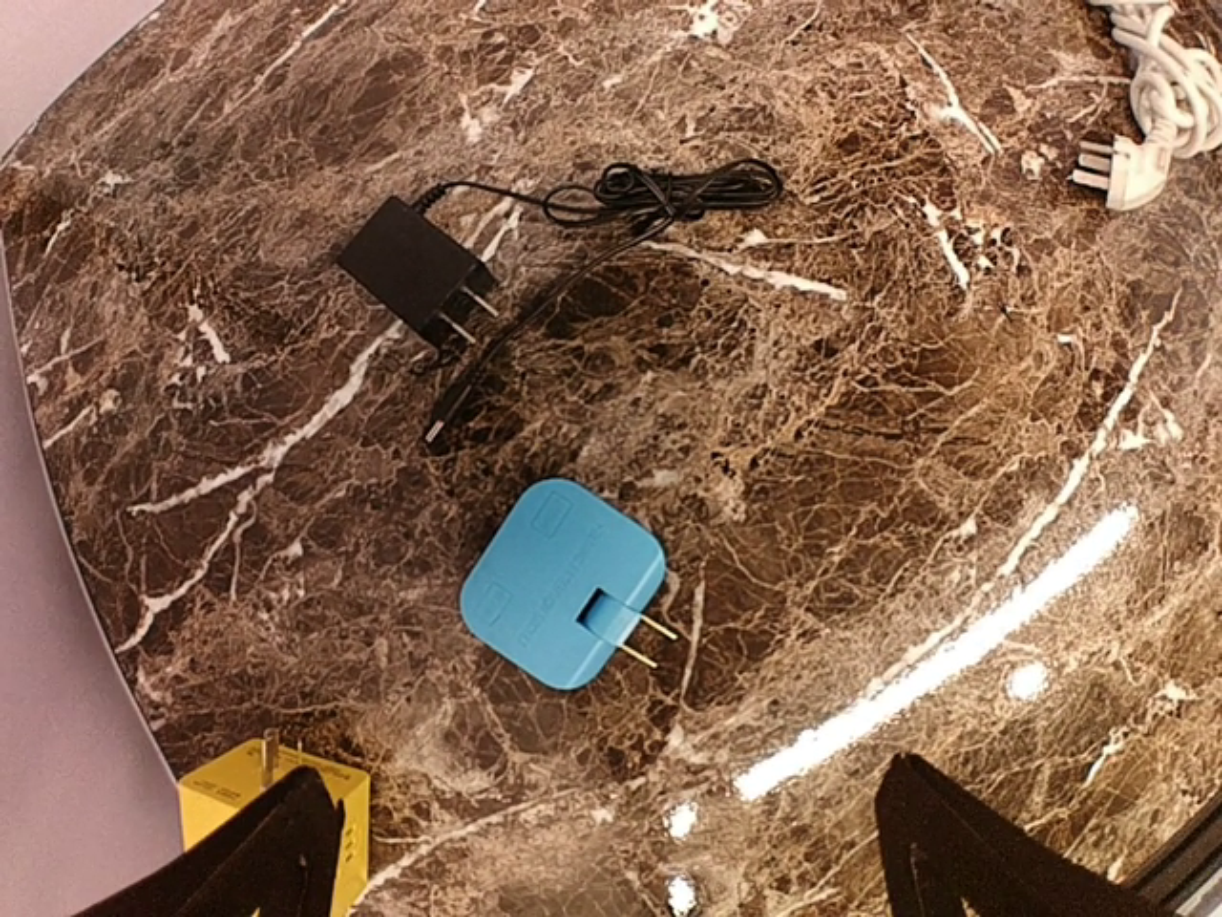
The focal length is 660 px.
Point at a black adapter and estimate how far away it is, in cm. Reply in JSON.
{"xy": [422, 276], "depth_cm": 22.3}
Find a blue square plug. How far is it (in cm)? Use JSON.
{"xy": [558, 593], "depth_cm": 22.2}
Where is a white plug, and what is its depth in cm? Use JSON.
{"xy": [1131, 170], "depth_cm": 19.6}
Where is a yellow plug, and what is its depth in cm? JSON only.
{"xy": [214, 791], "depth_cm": 19.0}
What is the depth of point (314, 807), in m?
0.085
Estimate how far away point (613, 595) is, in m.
0.220
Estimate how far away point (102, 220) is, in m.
0.270
